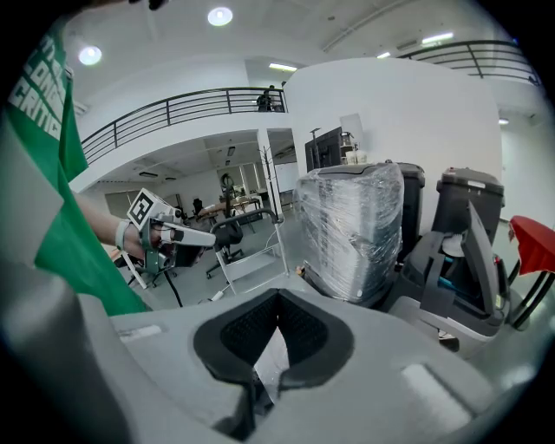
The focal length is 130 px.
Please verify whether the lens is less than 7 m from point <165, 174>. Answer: yes
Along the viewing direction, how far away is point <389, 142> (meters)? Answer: about 1.3 m
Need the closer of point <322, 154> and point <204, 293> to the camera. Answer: point <204, 293>
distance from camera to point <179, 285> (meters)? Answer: about 1.5 m
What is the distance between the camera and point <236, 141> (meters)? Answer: about 3.8 m
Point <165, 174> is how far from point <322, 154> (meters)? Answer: about 5.5 m
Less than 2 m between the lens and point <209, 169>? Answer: no
